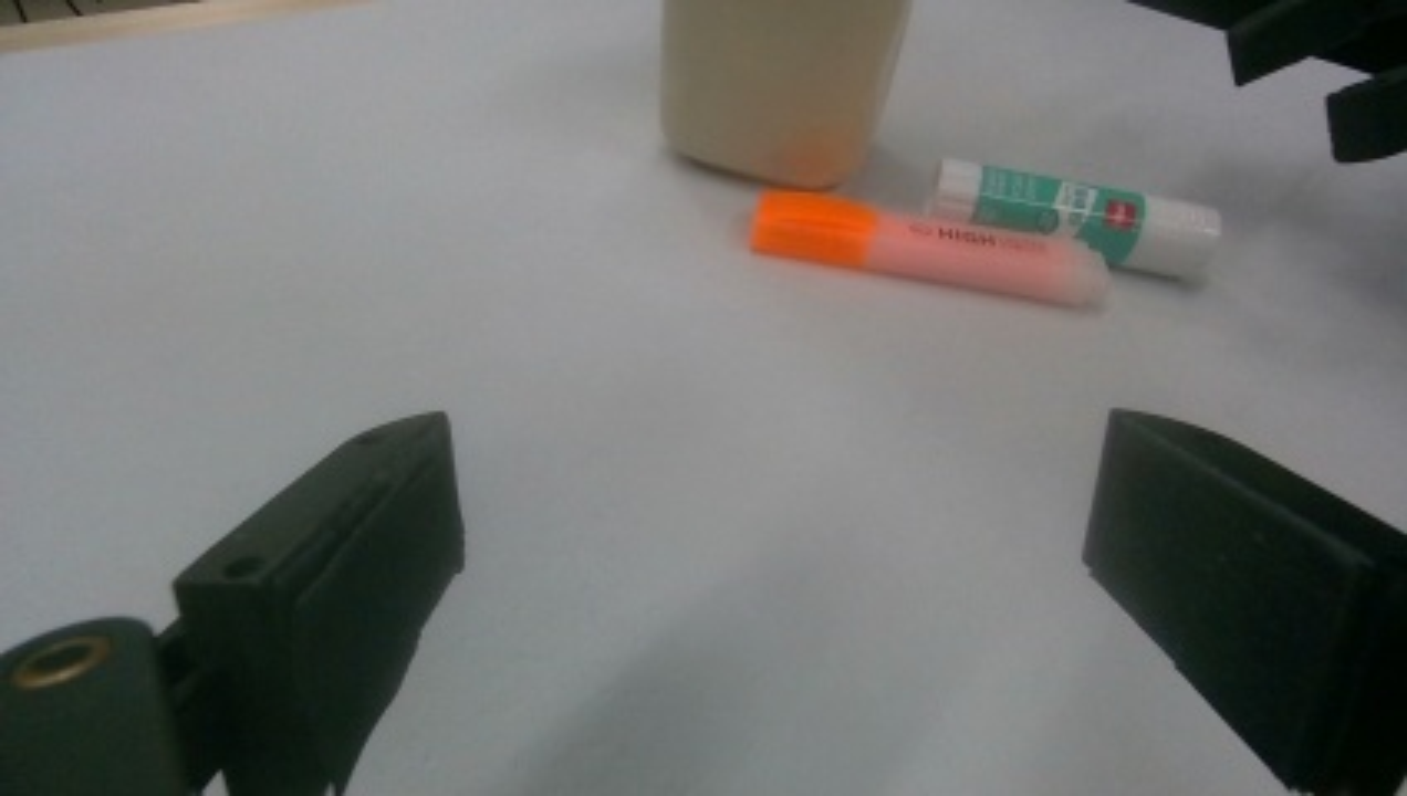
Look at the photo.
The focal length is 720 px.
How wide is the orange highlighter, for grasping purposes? approx. 2.2 cm
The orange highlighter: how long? approx. 11.9 cm
